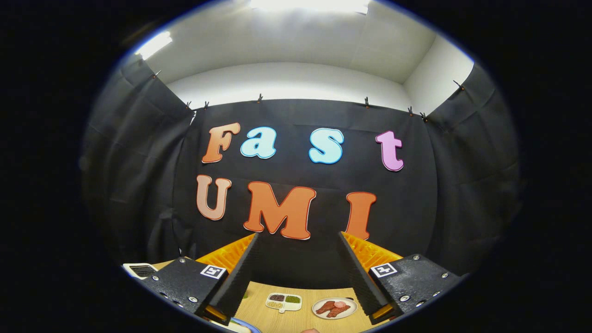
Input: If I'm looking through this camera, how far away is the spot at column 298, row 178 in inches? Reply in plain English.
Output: 31.3 inches, roughly.
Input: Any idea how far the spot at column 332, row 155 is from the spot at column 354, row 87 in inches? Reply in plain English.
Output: approx 52.6 inches
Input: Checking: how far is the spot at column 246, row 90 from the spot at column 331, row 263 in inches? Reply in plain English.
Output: Somewhere around 77.3 inches.
